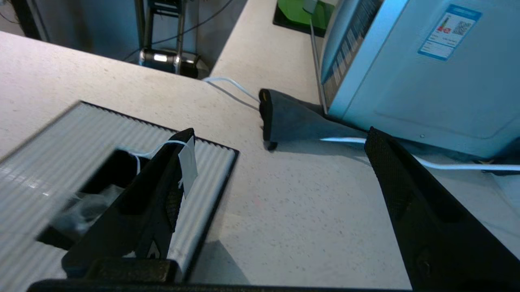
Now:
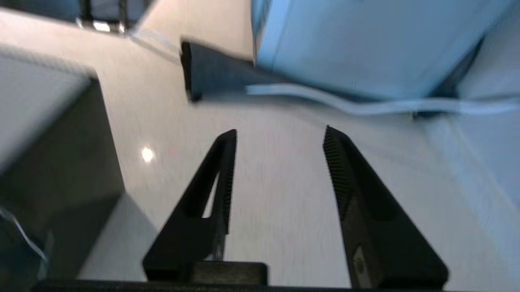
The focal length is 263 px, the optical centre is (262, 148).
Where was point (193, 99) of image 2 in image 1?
[269, 147]
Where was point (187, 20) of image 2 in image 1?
[255, 64]
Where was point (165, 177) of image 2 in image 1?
[251, 227]
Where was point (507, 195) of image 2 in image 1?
out of view
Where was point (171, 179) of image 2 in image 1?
[257, 230]
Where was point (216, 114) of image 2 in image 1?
[291, 162]
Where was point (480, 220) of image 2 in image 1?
out of view
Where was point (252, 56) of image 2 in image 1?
[317, 102]
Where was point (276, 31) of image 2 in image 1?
[353, 86]
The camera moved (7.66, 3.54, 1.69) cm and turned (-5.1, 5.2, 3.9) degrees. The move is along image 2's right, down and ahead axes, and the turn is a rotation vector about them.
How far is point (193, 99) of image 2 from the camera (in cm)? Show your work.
Match in image 1: (269, 147)
Lens distortion: small
Corrected for the turn = (269, 147) rotated by (5.1, -5.2, -3.9) degrees = (244, 124)
Parallax in x = 244 - 193 = 51 px
Pixels from centre = 244 - 262 = -18 px
Depth = (focal length · move right - pixels from centre · move ahead) / parallax = (263 · 7.66 - (-18) · 1.69) / 51 = (2014.58 - (-30.42)) / 51 = 2045 / 51 = 40.1 cm
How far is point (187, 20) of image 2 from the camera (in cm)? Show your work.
Match in image 1: (255, 64)
Lens distortion: small
Corrected for the turn = (255, 64) rotated by (5.1, -5.2, -3.9) degrees = (224, 38)
Parallax in x = 224 - 187 = 37 px
Pixels from centre = 224 - 262 = -38 px
Depth = (focal length · move right - pixels from centre · move ahead) / parallax = (263 · 7.66 - (-38) · 1.69) / 37 = (2014.58 - (-64.22)) / 37 = 2078.8 / 37 = 56.2 cm
